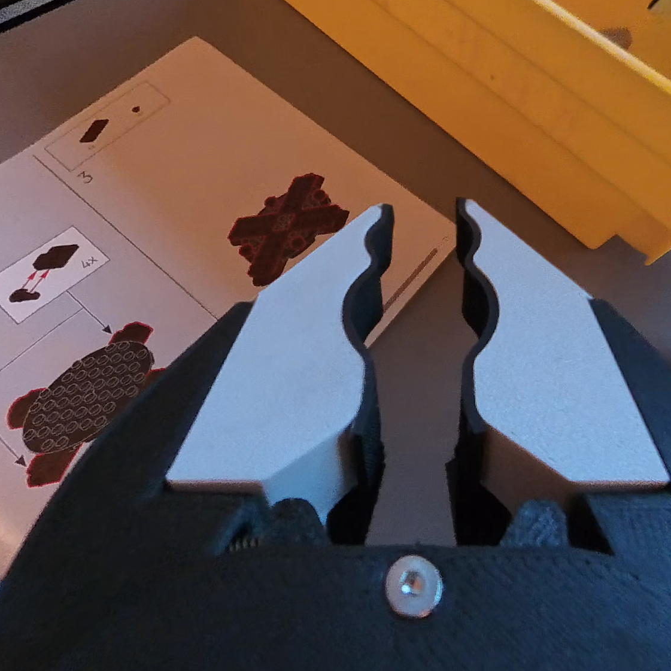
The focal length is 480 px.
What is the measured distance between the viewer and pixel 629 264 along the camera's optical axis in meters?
0.198

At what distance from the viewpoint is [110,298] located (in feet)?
0.694

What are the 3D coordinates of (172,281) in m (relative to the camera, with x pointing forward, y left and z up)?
(0.211, 0.063, 0.025)

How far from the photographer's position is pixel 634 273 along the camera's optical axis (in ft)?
0.643

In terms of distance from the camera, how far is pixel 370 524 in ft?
0.605

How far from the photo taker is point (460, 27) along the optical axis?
0.153 m

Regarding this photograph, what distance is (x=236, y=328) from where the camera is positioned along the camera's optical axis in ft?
0.312

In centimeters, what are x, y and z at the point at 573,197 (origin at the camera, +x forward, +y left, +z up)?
(18.0, -9.9, 5.7)

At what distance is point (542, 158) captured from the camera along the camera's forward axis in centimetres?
17.6

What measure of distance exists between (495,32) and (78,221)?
185mm

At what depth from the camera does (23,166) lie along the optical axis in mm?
232

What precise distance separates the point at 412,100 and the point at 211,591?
0.735 feet

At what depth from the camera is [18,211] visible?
22.5cm

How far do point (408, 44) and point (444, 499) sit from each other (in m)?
0.183

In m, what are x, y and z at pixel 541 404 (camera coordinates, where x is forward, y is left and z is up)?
(0.072, -0.032, -0.010)
